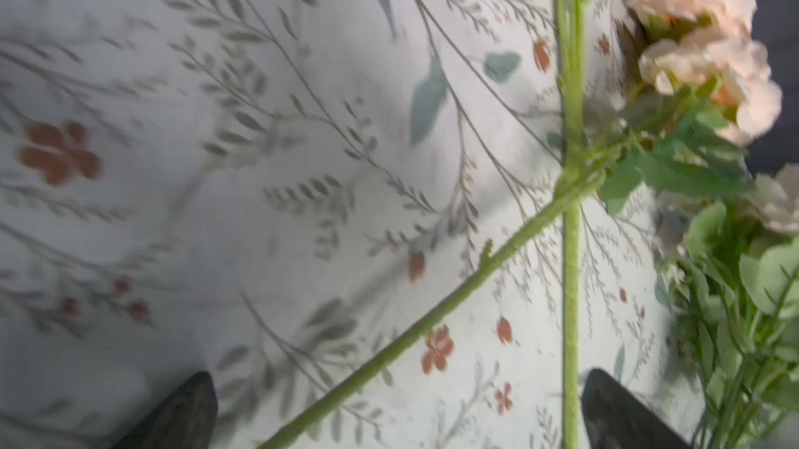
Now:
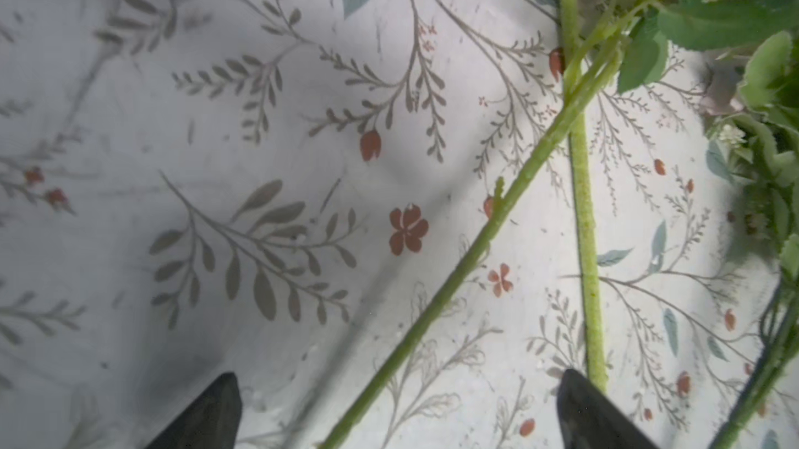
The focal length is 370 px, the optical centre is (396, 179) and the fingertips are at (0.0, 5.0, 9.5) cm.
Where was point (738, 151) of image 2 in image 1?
[678, 287]
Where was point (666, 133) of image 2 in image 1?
[629, 265]
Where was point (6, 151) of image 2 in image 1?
[101, 259]
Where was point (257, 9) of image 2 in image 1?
[343, 134]
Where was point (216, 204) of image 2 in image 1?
[283, 320]
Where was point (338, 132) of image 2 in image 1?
[393, 253]
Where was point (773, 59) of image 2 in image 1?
[711, 222]
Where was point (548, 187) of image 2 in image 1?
[545, 311]
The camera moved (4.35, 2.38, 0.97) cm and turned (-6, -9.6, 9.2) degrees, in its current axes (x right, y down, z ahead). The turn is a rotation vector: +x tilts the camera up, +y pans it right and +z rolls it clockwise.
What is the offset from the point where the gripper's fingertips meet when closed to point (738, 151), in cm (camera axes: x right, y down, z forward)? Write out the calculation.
In image 1: (678, 287)
Lens distortion: small
Corrected for the turn = (678, 287) rotated by (6, 9.6, -9.2) degrees = (797, 202)
Disparity in x = 797 - 738 = 59 px
Pixels from centre = 797 - 396 = 401 px
Depth = (focal length * move right - pixels from centre * move ahead) / disparity = (370 * 4.35 - 401 * 0.97) / 59 = (1609.5 - 388.97) / 59 = 1220.53 / 59 = 20.7 cm
Right of the camera = (x - centre x) * depth / focal length = (738 - 396) * 20.7 / 370 = 19.1 cm
Down from the camera = (y - centre y) * depth / focal length = (151 - 179) * 20.7 / 370 = -1.6 cm
Offset = (right, down, depth) - fingertips = (19.1, -1.6, 20.7) - (0.0, 5.0, 9.5) = (19.1, -6.6, 11.2) cm
Between the fingers? no
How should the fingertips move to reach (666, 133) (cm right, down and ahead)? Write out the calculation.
In image 1: (629, 265)
Lens distortion: small
Corrected for the turn = (629, 265) rotated by (6, 9.6, -9.2) degrees = (732, 186)
Disparity in x = 732 - 666 = 66 px
Pixels from centre = 732 - 396 = 336 px
Depth = (focal length * move right - pixels from centre * move ahead) / disparity = (370 * 4.35 - 336 * 0.97) / 66 = (1609.5 - 325.92) / 66 = 1283.58 / 66 = 19.4 cm
Right of the camera = (x - centre x) * depth / focal length = (666 - 396) * 19.4 / 370 = 14.2 cm
Down from the camera = (y - centre y) * depth / focal length = (133 - 179) * 19.4 / 370 = -2.4 cm
Offset = (right, down, depth) - fingertips = (14.2, -2.4, 19.4) - (0.0, 5.0, 9.5) = (14.2, -7.4, 9.9) cm
Between the fingers? no
